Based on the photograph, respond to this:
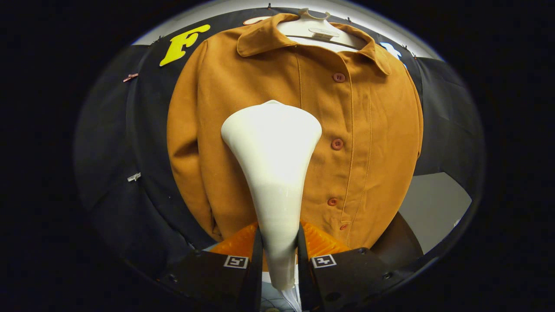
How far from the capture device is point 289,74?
12.6cm

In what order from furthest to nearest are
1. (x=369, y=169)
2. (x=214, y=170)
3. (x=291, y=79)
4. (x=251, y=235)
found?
(x=369, y=169) → (x=214, y=170) → (x=291, y=79) → (x=251, y=235)

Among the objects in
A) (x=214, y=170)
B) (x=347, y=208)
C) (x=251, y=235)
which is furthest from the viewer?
(x=347, y=208)

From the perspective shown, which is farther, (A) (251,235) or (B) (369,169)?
(B) (369,169)

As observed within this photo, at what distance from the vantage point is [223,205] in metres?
0.167

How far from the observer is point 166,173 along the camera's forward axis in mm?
566

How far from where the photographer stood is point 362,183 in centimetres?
18.5

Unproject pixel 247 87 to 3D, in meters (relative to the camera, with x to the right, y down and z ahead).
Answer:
(-0.035, -0.091, 0.129)

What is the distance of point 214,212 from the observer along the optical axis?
0.172m

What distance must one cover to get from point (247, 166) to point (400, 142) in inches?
8.93

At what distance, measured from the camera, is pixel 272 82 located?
0.129 m

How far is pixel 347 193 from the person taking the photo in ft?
0.616

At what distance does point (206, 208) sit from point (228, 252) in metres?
0.130

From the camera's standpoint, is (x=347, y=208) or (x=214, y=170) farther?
(x=347, y=208)

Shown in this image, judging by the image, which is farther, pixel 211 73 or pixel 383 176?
pixel 383 176

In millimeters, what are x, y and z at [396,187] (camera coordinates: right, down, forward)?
(206, 52, 188)

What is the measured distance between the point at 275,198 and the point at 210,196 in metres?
0.104

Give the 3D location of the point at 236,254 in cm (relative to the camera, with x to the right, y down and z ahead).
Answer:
(-3.1, 7.4, 7.5)

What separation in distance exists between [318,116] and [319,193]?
0.383 feet

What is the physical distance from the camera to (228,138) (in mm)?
131

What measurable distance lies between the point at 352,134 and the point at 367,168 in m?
0.064

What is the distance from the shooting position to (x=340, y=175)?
0.177 meters

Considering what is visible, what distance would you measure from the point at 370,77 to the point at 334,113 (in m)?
0.093
